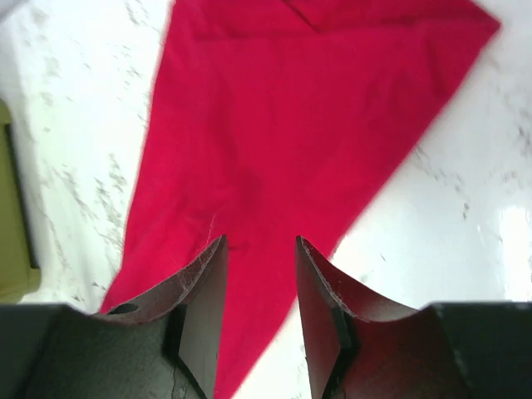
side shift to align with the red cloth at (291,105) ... right by 0.9 inches
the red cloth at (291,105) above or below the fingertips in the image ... above
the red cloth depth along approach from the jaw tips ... 5.2 inches
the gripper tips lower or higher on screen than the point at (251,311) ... higher
